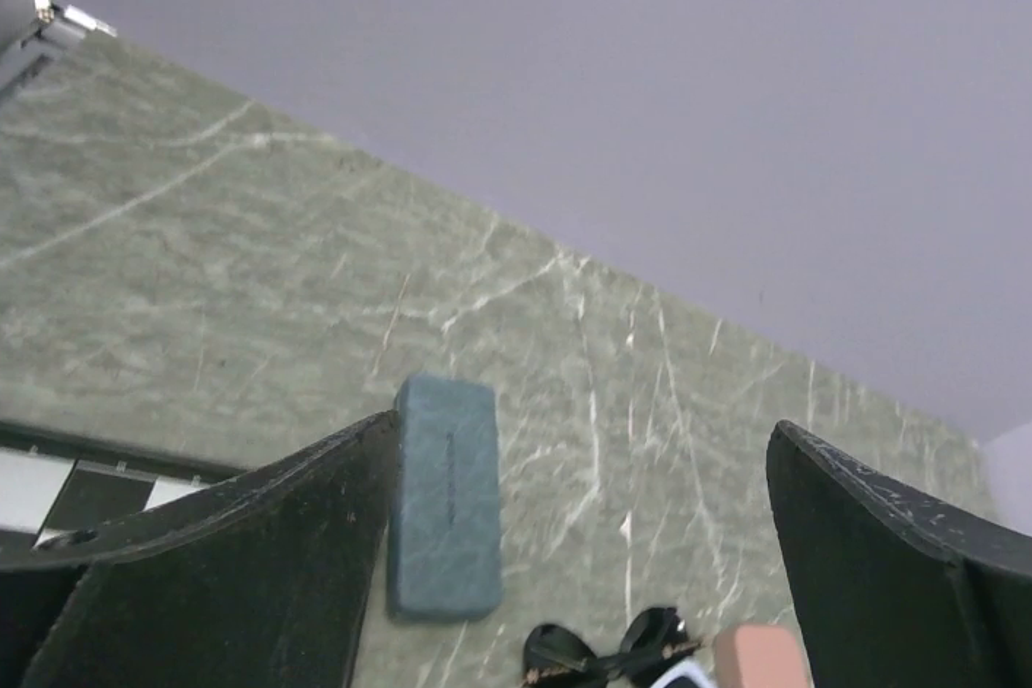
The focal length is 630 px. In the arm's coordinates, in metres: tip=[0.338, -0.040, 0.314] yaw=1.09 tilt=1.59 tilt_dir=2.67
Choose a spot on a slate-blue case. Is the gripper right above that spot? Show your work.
Slate-blue case: pixel (445, 498)
Going straight down, the gripper lands at: (305, 682)
Gap right in the picture ≈ 0.047 m
Gap up in the picture ≈ 0.107 m
Picture right, in the arm's axes = (cos(yaw), sin(yaw)) = (cos(1.09), sin(1.09)) = (0.462, 0.887)
Picture up, in the arm's axes = (-sin(yaw), cos(yaw)) = (-0.887, 0.462)
Move = gap right × picture right + gap up × picture up = 0.047 × (0.462, 0.887) + 0.107 × (-0.887, 0.462) = (-0.073, 0.091) m
Target = tip + move = (0.338, -0.040) + (-0.073, 0.091) = (0.265, 0.051) m
Distance to move = √((-0.073)² + 0.091²) = 0.117 m
Lined up (within 0.02 m)? 0.117 ≥ 0.02, so no
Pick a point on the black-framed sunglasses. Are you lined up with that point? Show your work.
Black-framed sunglasses: pixel (657, 634)
Going straight down, the gripper lands at: (305, 682)
Gap right in the picture ≈ 0.226 m
Gap up in the picture ≈ 0.057 m
Picture right, in the arm's axes = (cos(yaw), sin(yaw)) = (cos(1.09), sin(1.09)) = (0.462, 0.887)
Picture up, in the arm's axes = (-sin(yaw), cos(yaw)) = (-0.887, 0.462)
Move = gap right × picture right + gap up × picture up = 0.226 × (0.462, 0.887) + 0.057 × (-0.887, 0.462) = (0.054, 0.227) m
Target = tip + move = (0.338, -0.040) + (0.054, 0.227) = (0.392, 0.187) m
Distance to move = √(0.054² + 0.227²) = 0.233 m
Lined up (within 0.02 m)? 0.233 ≥ 0.02, so no
